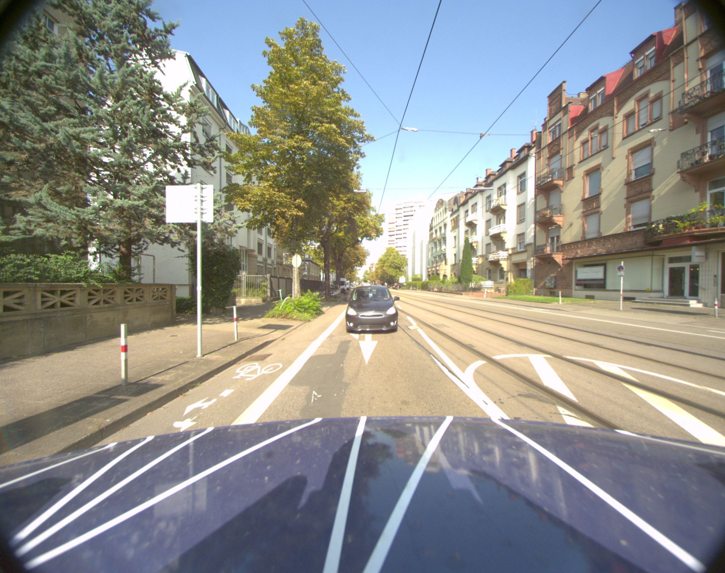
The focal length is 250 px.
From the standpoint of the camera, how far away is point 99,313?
6385 millimetres

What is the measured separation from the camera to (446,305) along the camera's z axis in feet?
60.2

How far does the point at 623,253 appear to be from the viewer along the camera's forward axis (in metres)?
17.7

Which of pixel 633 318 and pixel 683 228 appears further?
pixel 683 228

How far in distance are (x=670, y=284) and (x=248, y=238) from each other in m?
38.7

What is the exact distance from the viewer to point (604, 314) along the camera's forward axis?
1389 centimetres

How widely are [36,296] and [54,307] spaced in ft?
1.37

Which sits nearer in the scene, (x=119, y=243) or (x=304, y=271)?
(x=119, y=243)

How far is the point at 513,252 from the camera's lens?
1241 inches

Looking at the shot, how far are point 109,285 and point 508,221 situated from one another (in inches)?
1436

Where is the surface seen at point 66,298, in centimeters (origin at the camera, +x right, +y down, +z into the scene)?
(-694, 20, 594)

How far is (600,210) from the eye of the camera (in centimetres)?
2040

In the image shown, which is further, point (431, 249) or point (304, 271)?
point (431, 249)

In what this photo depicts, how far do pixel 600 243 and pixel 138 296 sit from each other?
28.8m

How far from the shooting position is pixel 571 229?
2308 cm

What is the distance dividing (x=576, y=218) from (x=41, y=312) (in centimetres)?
3145

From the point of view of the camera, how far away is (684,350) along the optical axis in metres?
6.25

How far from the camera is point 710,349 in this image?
6.39 m

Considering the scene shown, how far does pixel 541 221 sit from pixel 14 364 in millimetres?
33041

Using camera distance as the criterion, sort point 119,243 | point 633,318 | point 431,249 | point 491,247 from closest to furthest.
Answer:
point 119,243
point 633,318
point 491,247
point 431,249

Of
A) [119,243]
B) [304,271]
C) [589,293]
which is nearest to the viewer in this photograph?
[119,243]

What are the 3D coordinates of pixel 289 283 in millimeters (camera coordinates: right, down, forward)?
(-7386, -547, 25136)

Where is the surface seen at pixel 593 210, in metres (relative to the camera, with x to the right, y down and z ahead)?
(18.84, -6.45, 20.87)
